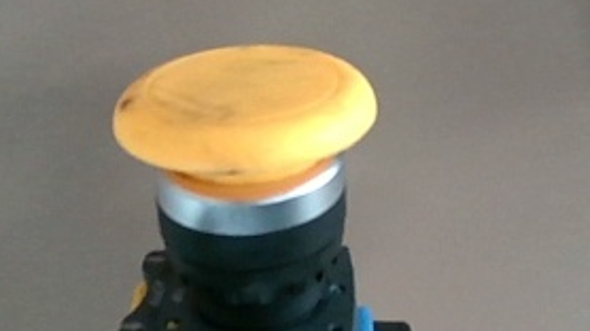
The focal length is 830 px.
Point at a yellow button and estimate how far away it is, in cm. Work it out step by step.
Pixel: (240, 117)
Endpoints: (117, 137), (375, 100)
Span in the image = √((375 - 117)² + (137 - 100)²) = 261 px
Real span ≈ 3.8 cm
Depth = focal length · real span / span in the image = 830 · 3.8 / 261 = 12.1 cm
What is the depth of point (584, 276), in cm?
27.6
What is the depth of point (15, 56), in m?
0.221
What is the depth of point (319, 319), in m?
0.128
